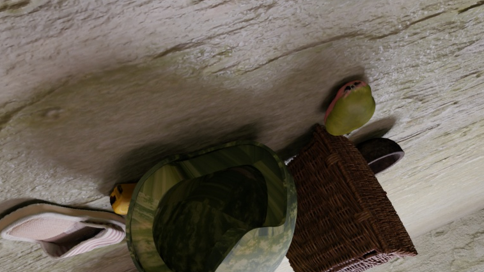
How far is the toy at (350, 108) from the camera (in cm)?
89.4
